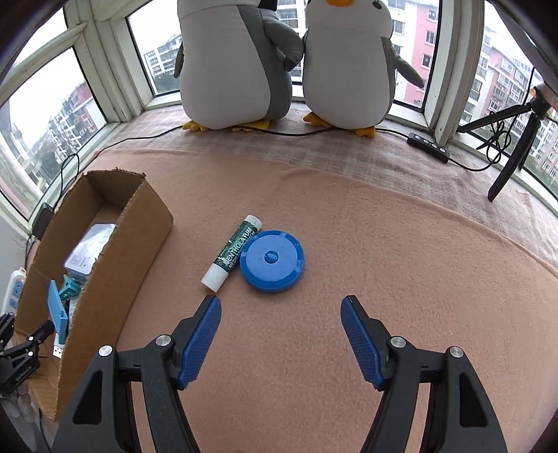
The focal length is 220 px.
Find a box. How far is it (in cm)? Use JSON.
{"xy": [104, 265], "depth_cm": 12.1}
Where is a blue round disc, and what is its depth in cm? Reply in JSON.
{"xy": [272, 259], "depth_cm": 16.2}
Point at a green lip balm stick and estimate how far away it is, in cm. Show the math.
Pixel: (232, 252)
Endpoints: (207, 288), (256, 217)
Span in pixels = √((256 - 207)² + (288 - 217)²) = 86 px
Actual span ≈ 7.1 cm
Distance = focal length × actual span / span in pixels = 220 × 7.1 / 86 = 18.2 cm
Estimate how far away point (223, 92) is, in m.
0.229
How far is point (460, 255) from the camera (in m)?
0.160
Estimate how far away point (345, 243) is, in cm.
17.9
